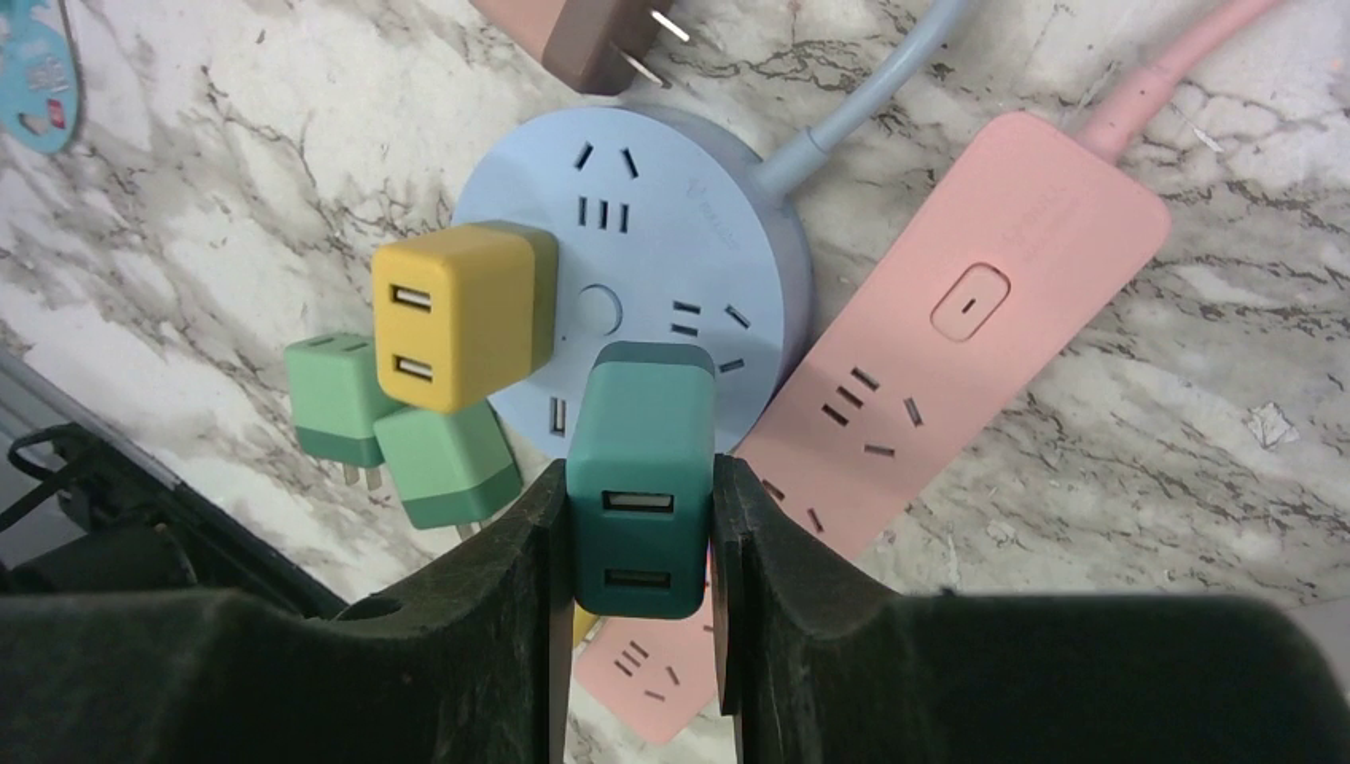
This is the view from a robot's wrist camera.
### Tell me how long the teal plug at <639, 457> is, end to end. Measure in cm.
5.6 cm

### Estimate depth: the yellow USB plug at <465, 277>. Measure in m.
0.159 m

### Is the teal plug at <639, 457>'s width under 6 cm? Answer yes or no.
yes

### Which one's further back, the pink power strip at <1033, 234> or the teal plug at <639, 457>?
the pink power strip

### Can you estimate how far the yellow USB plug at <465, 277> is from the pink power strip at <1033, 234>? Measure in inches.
5.0 in

